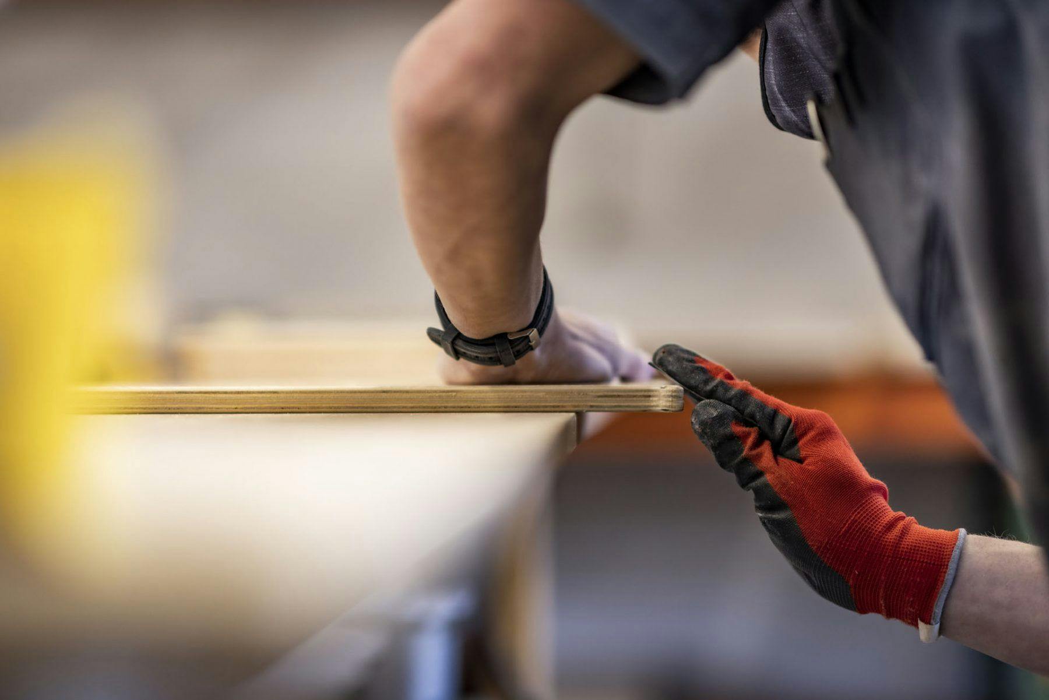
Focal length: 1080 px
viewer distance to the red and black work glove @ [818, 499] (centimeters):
60.9
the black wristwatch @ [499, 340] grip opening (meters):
0.061
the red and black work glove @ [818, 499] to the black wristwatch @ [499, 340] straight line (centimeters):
20.1
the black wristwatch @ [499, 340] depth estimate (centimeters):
59.2
